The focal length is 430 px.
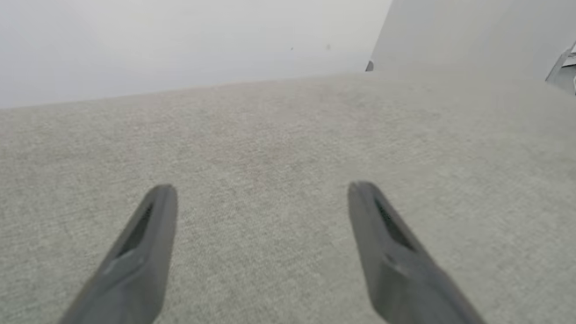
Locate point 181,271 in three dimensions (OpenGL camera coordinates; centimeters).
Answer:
(-4.1, -4.2, -16.7)

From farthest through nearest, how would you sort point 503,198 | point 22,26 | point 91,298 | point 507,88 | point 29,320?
point 507,88 > point 22,26 > point 503,198 > point 29,320 > point 91,298

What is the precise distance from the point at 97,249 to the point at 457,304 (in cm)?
13.9

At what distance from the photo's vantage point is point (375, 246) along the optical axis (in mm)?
86

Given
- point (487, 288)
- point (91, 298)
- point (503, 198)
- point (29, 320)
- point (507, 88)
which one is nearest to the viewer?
point (91, 298)

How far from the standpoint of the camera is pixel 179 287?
0.529 ft

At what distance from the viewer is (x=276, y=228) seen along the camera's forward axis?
0.197 m

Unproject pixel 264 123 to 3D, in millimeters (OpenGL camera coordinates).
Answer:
(-15, 25, -273)

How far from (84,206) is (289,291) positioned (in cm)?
9.4

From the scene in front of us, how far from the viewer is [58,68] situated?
1.244 feet

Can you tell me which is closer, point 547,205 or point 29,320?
point 29,320

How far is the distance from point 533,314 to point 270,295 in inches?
4.57

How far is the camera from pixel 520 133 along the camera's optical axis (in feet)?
1.148

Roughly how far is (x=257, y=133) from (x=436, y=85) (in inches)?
8.60

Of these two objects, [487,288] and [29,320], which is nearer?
[29,320]

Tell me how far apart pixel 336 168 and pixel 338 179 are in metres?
0.010

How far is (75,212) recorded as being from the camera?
18.0cm

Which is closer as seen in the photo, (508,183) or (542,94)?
(508,183)

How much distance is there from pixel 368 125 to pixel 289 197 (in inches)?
4.26

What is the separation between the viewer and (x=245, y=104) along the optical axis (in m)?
0.291

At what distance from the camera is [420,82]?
0.398 metres

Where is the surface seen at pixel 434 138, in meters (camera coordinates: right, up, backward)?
(0.101, 0.017, -0.305)

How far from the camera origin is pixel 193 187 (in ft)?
0.679
